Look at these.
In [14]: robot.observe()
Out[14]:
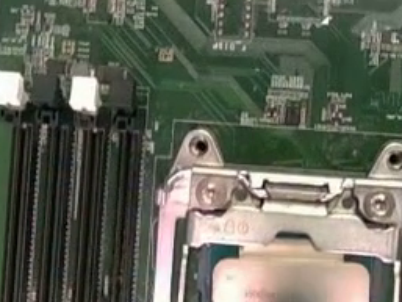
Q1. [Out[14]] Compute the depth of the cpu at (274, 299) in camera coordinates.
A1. 17.1 cm

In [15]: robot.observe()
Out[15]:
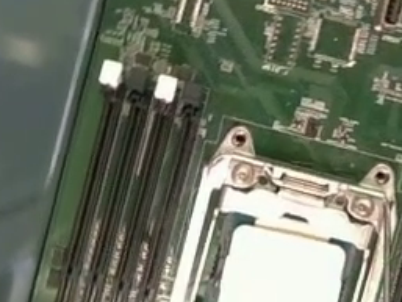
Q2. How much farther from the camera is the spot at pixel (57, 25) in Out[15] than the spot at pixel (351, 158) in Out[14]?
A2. 3.1 cm

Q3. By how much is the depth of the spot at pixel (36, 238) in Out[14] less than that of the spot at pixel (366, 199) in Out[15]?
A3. 4.6 cm

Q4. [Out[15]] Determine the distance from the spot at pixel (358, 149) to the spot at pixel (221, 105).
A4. 5.5 cm

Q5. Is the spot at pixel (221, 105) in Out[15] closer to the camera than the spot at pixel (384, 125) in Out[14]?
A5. no

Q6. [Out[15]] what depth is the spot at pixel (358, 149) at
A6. 23.4 cm

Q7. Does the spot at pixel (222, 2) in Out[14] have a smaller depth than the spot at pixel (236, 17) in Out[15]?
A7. yes

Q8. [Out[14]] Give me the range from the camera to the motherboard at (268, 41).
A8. 17.7 cm

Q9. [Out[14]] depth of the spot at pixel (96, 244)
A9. 18.2 cm

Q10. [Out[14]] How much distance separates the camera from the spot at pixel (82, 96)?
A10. 16.4 cm

